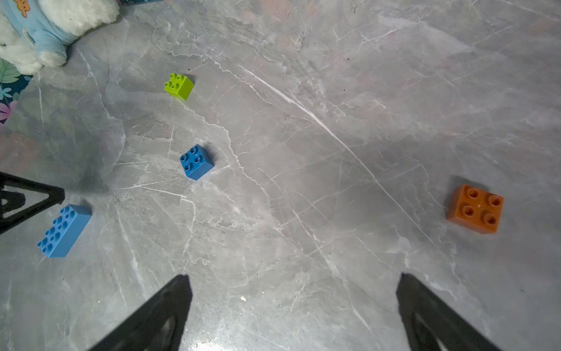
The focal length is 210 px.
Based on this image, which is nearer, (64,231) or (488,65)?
(488,65)

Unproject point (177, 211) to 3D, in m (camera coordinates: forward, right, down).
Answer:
(0.300, -0.140, 0.045)

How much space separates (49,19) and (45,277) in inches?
19.96

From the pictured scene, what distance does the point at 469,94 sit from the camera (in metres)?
0.229

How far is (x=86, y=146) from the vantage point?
39.9 centimetres

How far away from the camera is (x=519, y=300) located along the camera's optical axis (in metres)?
0.175

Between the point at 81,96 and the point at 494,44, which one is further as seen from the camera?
the point at 81,96

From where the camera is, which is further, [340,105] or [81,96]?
[81,96]

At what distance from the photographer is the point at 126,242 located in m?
0.311

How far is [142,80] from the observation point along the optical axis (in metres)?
0.412

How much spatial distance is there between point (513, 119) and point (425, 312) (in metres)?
0.255

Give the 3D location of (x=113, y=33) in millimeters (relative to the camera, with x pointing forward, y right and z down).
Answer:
(499, -392, -312)

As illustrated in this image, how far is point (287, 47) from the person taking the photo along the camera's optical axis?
327 millimetres

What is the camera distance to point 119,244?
31.3 centimetres

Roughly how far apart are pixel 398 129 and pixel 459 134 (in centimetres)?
6.0

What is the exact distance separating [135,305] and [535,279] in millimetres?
412

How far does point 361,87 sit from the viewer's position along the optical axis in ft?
0.888

